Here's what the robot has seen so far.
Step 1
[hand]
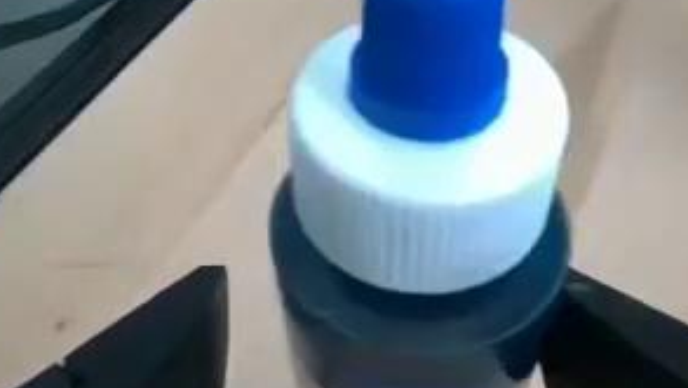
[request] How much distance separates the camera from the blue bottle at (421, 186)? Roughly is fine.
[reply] around 7 cm
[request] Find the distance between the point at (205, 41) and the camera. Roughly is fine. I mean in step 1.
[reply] around 23 cm
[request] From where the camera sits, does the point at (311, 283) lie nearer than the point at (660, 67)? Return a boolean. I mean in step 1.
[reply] true
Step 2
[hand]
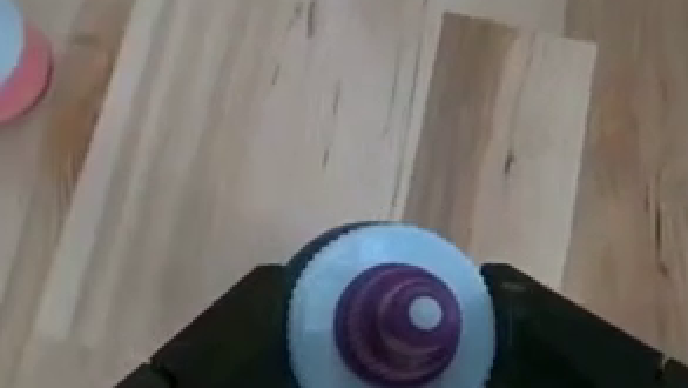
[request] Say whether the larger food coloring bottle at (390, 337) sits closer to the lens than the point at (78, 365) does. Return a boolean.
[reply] true
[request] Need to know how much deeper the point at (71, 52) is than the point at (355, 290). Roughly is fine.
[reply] around 12 cm
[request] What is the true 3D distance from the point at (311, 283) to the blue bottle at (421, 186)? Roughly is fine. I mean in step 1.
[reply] around 2 cm
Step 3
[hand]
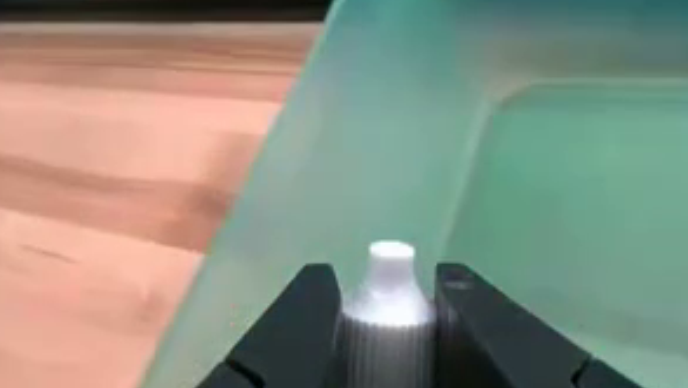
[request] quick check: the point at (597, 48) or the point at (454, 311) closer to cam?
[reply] the point at (454, 311)
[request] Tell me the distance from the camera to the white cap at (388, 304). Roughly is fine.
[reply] around 10 cm
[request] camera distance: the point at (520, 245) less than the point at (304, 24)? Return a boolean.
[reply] true
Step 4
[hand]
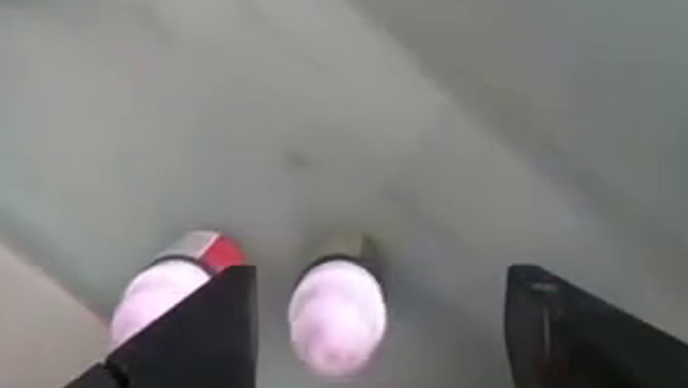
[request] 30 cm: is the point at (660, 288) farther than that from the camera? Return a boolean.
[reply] false
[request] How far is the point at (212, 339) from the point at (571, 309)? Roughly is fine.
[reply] around 4 cm
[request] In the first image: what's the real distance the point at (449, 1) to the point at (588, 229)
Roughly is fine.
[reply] around 13 cm
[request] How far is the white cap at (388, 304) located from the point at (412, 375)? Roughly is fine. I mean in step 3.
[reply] around 1 cm
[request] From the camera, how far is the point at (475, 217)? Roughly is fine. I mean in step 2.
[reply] around 20 cm
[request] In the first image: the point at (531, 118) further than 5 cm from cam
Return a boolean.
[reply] true
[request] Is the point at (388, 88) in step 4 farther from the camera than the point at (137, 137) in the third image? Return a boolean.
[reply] false
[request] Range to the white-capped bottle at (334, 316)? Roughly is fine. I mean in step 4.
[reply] around 13 cm
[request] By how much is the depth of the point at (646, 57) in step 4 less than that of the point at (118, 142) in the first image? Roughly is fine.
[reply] 4 cm
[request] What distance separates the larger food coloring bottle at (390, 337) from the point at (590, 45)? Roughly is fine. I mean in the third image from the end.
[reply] around 15 cm
